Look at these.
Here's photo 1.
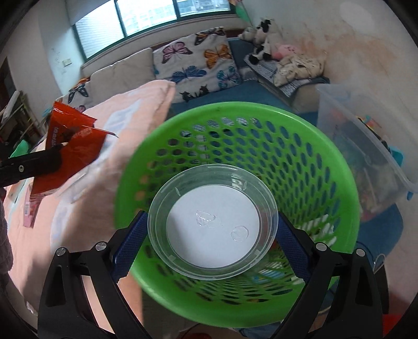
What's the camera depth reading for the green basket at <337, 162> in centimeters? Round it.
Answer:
15 centimetres from the camera.
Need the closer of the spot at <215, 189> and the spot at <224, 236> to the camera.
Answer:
The nearer one is the spot at <224, 236>.
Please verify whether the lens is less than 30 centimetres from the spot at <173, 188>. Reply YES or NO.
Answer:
YES
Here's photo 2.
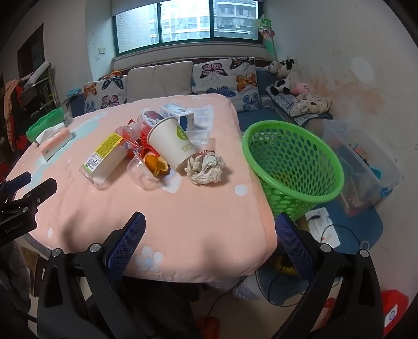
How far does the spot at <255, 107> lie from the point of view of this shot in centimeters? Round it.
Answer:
Around 130 centimetres.
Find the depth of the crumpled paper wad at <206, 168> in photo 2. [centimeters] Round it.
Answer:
The crumpled paper wad at <206, 168> in photo 2 sits about 26 centimetres away.
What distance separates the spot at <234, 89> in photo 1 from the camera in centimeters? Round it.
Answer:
Somewhere near 103 centimetres.
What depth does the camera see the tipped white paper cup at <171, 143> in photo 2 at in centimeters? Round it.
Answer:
Its depth is about 27 centimetres.
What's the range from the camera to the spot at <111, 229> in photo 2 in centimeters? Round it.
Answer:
The depth is 21 centimetres.
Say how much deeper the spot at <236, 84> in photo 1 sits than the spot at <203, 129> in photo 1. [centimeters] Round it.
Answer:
81 centimetres behind.
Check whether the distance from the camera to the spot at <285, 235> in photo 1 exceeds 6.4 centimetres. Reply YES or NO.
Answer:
YES
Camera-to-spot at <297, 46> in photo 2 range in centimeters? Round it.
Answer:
About 97 centimetres from the camera.
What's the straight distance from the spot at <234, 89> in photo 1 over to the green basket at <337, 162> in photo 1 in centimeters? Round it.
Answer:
Best guess: 103 centimetres.
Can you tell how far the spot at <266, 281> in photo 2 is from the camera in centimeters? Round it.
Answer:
The depth is 39 centimetres.
